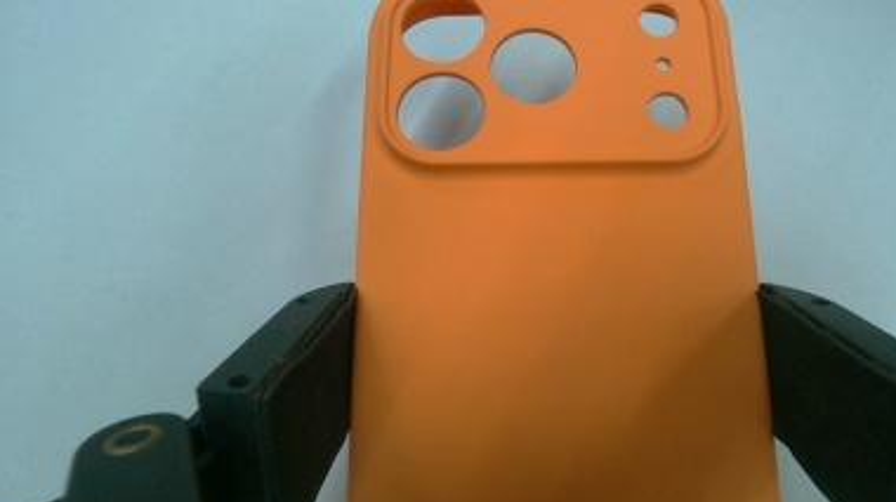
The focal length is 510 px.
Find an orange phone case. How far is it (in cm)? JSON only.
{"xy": [560, 427], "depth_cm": 8.1}
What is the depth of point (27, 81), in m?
0.146
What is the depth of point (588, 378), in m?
0.082
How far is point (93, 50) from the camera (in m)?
0.148
